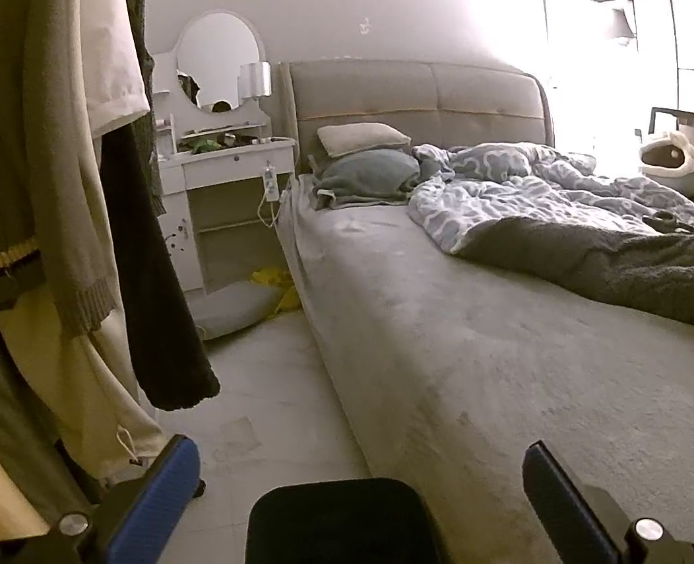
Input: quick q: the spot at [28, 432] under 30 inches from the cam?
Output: yes
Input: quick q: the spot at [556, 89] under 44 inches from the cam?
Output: no
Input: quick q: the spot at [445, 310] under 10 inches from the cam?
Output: no
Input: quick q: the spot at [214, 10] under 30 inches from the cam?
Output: no
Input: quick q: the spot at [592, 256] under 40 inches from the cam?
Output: yes
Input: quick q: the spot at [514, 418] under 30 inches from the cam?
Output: yes
